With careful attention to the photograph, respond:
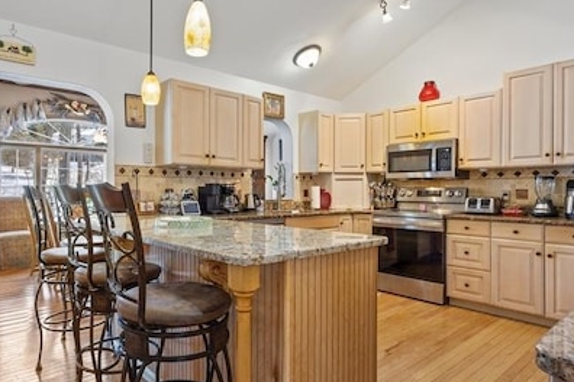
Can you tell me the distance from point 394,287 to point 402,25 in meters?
2.94

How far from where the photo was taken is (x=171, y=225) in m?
1.97

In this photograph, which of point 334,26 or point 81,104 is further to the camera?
point 81,104

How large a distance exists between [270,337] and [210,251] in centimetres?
42

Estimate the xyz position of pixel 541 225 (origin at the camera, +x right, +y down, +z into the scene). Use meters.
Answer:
(2.06, 0.30, 3.64)

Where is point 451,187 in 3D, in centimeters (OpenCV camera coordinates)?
(177, -2, 475)

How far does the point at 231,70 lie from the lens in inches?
172

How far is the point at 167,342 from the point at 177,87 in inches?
97.2

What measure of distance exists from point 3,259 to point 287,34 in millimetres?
4844

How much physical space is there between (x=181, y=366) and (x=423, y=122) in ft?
12.2

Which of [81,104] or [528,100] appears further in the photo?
[81,104]

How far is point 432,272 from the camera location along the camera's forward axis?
4.14m

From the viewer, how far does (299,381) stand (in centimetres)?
140

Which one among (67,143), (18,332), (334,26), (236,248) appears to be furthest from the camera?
(67,143)

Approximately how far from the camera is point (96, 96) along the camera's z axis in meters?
3.37

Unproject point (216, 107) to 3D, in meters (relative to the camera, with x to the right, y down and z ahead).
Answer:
(-0.74, -0.84, 3.99)

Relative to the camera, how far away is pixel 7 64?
9.25 feet

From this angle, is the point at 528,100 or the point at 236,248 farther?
the point at 528,100

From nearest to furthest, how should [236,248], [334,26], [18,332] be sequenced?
[236,248] < [18,332] < [334,26]

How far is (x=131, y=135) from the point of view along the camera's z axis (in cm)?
362

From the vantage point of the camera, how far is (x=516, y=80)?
403cm

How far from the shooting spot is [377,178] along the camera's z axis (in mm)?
5345

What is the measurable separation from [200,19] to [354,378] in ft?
6.03
